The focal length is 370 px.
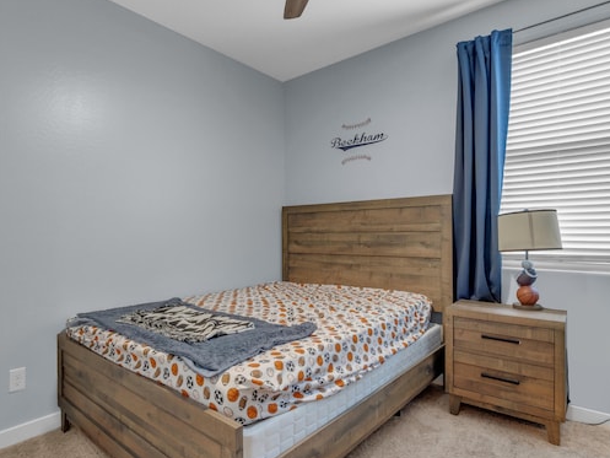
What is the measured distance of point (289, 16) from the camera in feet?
7.06

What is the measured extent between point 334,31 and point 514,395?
271 centimetres

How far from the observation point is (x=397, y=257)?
9.70 feet

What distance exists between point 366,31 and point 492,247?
6.08 ft

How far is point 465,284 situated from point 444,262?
0.20 metres

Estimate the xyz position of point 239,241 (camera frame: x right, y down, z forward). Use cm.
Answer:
(-59, 11, 328)

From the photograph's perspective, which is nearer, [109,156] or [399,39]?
[109,156]

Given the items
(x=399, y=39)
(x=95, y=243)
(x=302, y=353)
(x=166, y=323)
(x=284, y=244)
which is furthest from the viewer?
(x=284, y=244)

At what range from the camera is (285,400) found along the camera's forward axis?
1.36 meters

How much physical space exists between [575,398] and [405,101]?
2308mm

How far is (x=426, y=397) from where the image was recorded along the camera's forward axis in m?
2.60

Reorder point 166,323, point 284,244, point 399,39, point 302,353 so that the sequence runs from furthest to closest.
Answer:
point 284,244
point 399,39
point 166,323
point 302,353

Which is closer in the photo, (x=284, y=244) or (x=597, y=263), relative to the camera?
(x=597, y=263)

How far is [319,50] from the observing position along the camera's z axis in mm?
3208

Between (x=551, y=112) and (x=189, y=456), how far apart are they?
280 centimetres

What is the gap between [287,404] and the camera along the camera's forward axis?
1.37 m

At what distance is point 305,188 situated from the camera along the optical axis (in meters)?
3.66

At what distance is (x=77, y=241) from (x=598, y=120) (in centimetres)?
320

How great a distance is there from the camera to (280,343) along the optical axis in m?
1.57

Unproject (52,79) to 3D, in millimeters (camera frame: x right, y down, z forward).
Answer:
(-1486, -878, 2067)

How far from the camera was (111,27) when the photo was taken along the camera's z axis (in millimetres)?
2371

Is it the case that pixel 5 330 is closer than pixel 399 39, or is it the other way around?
pixel 5 330

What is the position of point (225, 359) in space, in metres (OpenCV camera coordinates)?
(-0.30, 0.48, 1.34)
